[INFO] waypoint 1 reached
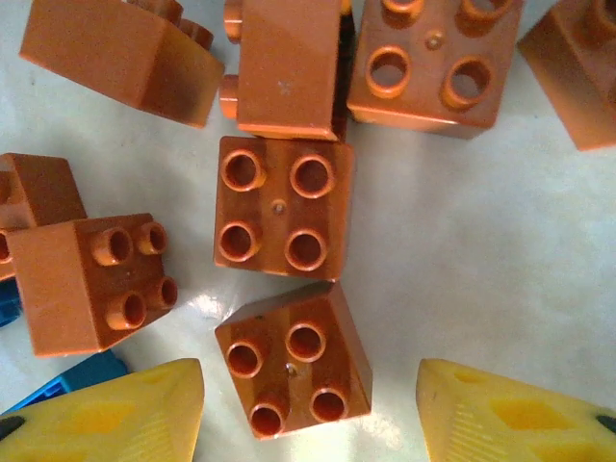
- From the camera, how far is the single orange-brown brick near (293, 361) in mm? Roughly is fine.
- 92 millimetres
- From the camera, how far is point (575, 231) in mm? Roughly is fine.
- 94 millimetres
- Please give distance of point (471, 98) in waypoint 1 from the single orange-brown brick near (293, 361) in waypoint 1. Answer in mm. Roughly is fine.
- 70 millimetres
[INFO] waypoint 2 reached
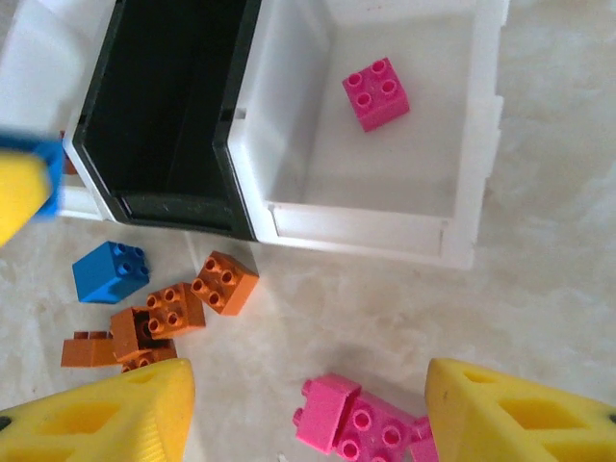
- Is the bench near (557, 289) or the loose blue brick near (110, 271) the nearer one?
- the bench
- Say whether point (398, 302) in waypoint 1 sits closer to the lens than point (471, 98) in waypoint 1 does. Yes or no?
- no
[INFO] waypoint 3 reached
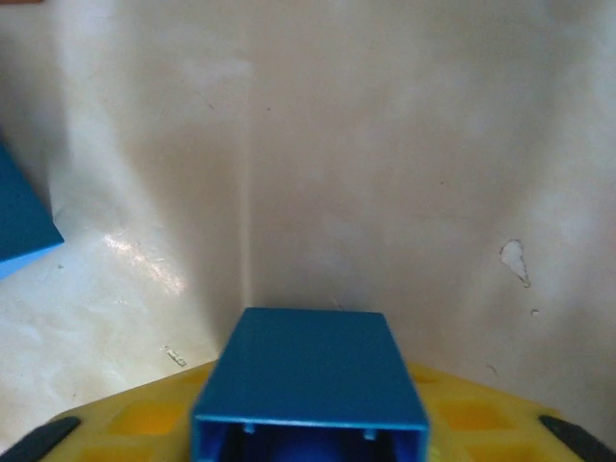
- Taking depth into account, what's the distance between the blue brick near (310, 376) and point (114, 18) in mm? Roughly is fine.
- 84 millimetres
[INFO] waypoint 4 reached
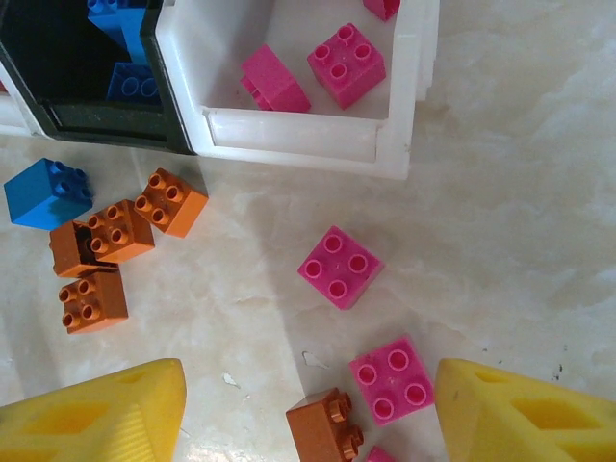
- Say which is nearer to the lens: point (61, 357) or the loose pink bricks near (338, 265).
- the loose pink bricks near (338, 265)
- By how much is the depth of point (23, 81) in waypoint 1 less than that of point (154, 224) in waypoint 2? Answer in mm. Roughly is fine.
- 144 millimetres
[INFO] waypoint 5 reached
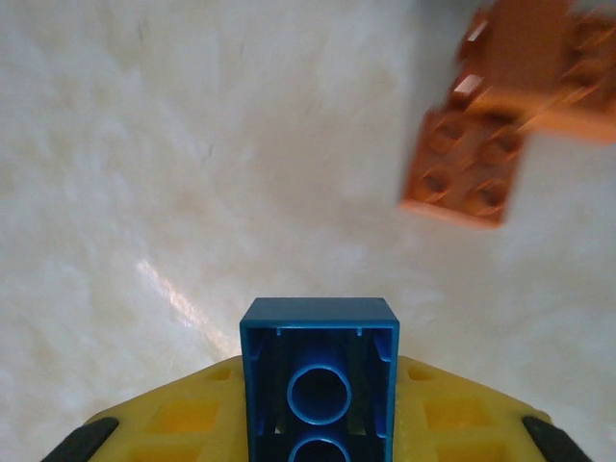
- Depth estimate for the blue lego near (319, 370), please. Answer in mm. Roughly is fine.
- 72 millimetres
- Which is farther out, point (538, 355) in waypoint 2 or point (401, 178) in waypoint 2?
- point (401, 178) in waypoint 2
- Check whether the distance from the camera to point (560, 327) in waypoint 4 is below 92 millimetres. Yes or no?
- no
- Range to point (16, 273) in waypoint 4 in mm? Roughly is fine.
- 286 millimetres
